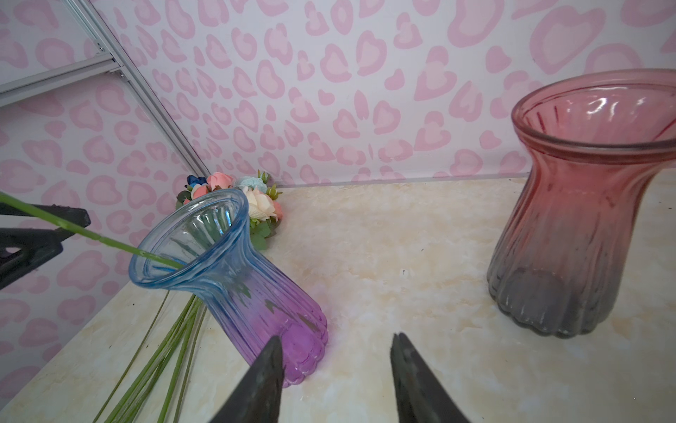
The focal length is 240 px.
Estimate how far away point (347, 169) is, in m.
0.591
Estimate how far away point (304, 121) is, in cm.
55.2
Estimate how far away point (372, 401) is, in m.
0.258
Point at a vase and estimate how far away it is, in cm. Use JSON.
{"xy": [595, 125], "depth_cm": 17.8}
